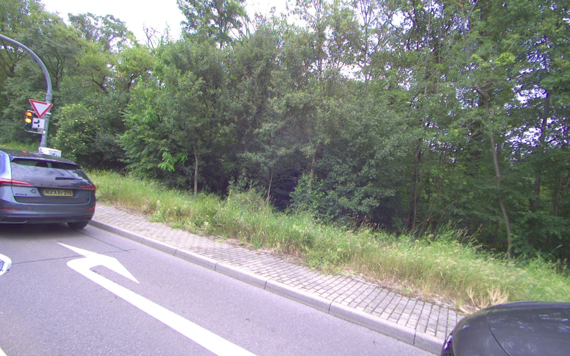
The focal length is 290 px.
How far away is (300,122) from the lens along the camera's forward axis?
11.0 m

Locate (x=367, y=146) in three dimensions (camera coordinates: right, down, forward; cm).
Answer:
(276, -128, 1000)

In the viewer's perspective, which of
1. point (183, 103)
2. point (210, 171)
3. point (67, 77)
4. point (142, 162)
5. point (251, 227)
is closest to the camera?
point (251, 227)

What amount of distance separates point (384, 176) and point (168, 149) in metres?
10.1

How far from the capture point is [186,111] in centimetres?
1255

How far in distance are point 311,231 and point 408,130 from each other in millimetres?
5983

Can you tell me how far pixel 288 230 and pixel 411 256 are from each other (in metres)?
2.53

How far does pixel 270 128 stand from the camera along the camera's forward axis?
1123cm

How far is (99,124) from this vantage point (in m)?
18.3

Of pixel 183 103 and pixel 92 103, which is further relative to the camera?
pixel 92 103

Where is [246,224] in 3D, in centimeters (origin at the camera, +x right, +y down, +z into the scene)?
(-88, 83, 655)

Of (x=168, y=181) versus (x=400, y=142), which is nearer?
(x=400, y=142)

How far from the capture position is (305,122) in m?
11.1

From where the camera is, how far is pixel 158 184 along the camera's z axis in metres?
14.2

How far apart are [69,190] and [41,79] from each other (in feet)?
63.7

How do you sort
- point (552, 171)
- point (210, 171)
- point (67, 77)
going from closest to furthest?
1. point (552, 171)
2. point (210, 171)
3. point (67, 77)

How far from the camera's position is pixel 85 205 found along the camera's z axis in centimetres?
578

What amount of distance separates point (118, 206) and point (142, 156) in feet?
23.2

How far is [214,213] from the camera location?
23.0 feet

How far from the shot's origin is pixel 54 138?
17317mm

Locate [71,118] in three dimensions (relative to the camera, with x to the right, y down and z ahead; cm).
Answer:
(-1303, -392, 1774)

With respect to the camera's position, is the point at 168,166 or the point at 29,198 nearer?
the point at 29,198

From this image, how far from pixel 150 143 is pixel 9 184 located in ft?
36.8
